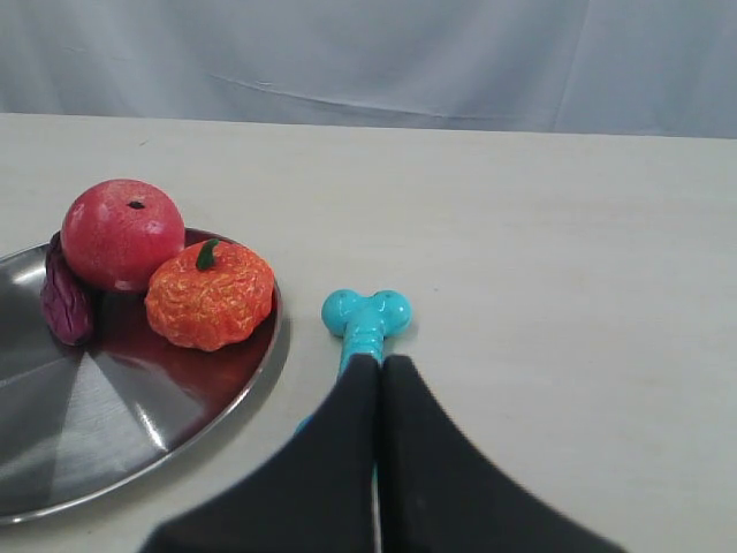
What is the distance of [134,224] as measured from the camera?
1.274ft

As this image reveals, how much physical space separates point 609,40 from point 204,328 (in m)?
0.84

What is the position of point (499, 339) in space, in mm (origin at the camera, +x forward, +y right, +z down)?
(382, 89, 57)

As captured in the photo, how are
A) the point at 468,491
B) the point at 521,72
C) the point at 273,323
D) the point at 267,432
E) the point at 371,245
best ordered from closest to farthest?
the point at 468,491, the point at 267,432, the point at 273,323, the point at 371,245, the point at 521,72

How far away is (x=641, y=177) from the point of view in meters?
0.56

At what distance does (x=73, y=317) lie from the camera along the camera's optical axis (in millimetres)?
386

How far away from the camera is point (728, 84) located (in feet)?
3.06

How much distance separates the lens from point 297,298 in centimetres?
42.4

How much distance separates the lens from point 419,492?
0.222ft

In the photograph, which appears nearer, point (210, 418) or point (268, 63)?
point (210, 418)

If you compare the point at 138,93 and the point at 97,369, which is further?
the point at 138,93

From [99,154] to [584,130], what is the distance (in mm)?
785

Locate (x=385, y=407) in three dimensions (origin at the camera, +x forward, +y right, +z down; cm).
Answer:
(9.6, 0.3, 2.6)

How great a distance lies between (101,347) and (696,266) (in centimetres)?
43.8

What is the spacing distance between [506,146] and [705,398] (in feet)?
1.16

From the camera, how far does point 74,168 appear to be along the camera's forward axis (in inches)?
24.31

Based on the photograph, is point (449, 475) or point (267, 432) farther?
point (267, 432)

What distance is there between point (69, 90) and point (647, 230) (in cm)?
97.5

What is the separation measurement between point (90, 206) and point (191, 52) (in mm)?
687

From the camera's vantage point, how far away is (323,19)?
3.130ft

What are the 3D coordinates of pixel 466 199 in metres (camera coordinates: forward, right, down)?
(0.534, 0.094, -0.051)

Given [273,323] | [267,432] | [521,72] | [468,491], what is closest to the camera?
[468,491]

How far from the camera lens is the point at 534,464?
0.30 meters
